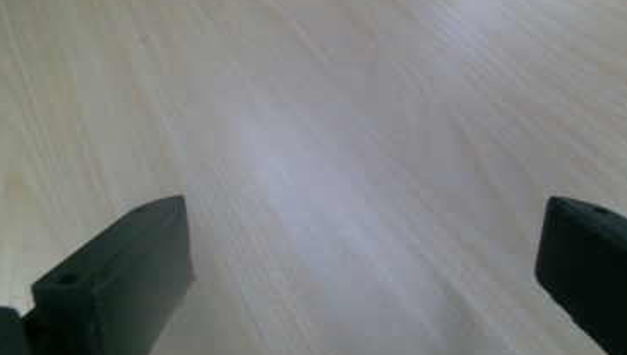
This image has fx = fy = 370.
[INFO] deeper object, the point at (497,177) vs the point at (473,30): The point at (473,30)
[INFO] the point at (72,266) depth estimate: 6.4cm
[INFO] the point at (483,204) z-depth: 15.1cm
[INFO] range to the point at (410,117): 17.7cm
